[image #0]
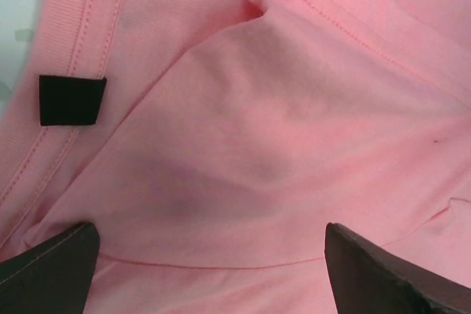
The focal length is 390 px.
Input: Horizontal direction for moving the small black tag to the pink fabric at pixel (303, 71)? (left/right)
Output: Right
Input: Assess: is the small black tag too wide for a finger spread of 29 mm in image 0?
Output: No
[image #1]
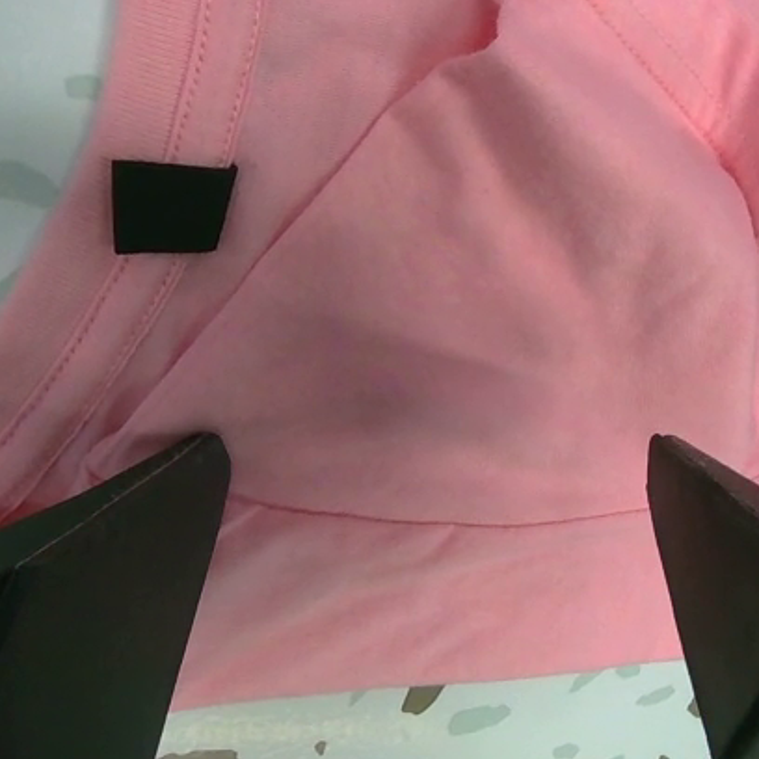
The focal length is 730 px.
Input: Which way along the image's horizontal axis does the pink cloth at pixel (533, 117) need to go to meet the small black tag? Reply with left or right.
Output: Left
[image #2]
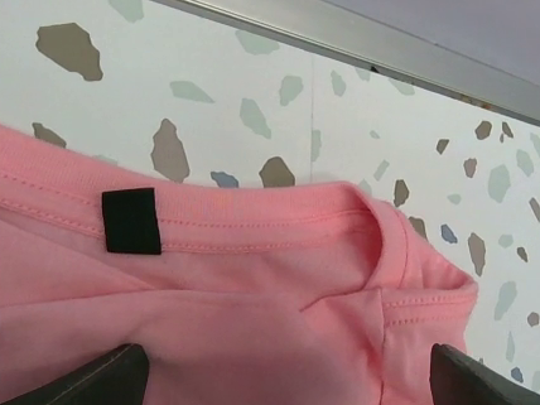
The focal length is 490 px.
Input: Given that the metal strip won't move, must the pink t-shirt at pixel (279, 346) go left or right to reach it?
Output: Right
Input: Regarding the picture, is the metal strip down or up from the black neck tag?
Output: Up
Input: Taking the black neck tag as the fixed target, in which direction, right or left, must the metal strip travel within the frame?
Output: Left
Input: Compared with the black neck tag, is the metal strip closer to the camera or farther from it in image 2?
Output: Farther
